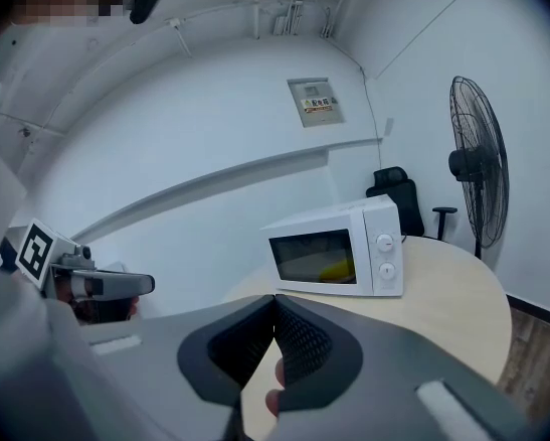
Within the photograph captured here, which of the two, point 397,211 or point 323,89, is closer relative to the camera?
point 397,211

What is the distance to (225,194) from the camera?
1.369m

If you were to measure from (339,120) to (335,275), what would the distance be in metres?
1.483

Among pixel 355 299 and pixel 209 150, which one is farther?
pixel 209 150

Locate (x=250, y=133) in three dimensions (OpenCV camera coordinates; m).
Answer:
(-0.208, -0.749, 1.200)

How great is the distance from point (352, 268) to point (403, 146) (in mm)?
1491

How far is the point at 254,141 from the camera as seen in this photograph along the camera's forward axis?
120.7 centimetres

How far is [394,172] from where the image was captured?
1.184 metres

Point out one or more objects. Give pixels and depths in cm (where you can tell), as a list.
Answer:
- black chair (395, 196): 117.5 cm
- white microwave (342, 252): 38.8 cm
- standing fan (477, 161)

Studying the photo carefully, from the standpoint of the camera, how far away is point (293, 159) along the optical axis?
1385 millimetres

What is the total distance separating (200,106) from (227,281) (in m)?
1.705

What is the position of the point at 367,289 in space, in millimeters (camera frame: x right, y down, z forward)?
(254, 189, 358)

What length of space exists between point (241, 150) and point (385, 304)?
1.330m

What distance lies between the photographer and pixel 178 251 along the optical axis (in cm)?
136.9

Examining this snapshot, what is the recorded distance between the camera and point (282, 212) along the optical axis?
140.9 cm

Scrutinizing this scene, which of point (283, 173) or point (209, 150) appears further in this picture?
point (283, 173)

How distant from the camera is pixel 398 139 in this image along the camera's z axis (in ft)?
3.680

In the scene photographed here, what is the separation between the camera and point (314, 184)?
1412 mm
